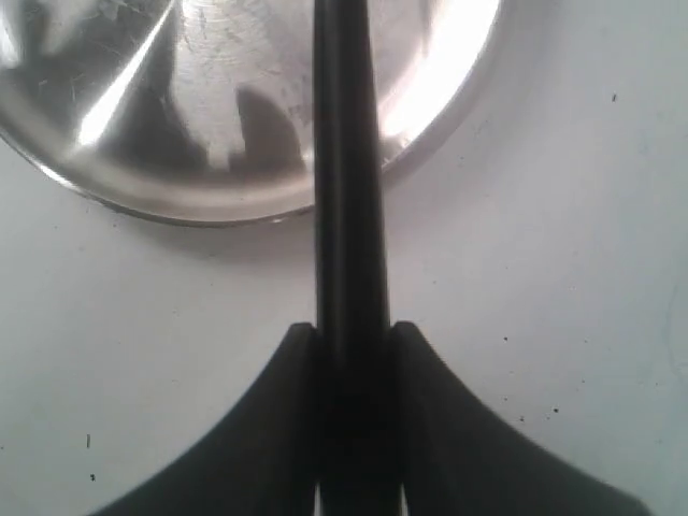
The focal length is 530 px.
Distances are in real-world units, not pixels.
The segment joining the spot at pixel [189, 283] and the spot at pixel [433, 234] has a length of 12 centimetres.
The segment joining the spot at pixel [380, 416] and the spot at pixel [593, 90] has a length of 20 centimetres.
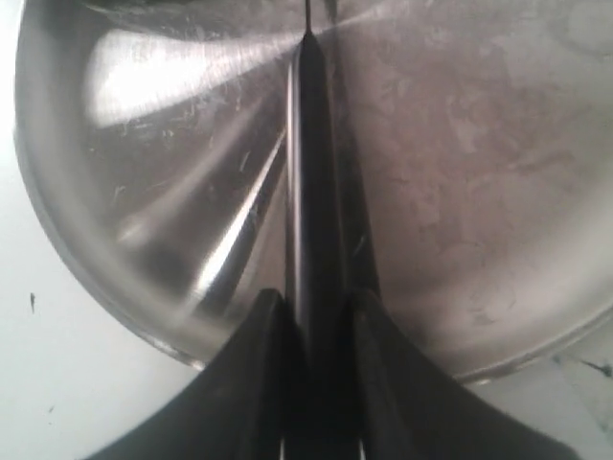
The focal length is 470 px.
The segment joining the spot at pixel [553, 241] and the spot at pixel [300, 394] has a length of 10 centimetres.
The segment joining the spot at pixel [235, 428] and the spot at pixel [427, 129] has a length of 13 centimetres.
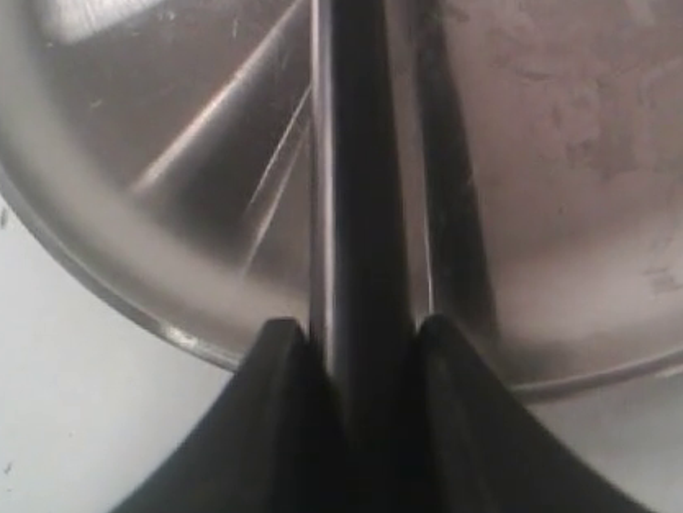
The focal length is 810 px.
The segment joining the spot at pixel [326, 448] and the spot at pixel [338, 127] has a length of 5 centimetres.
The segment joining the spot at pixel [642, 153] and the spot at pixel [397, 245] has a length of 8 centimetres.
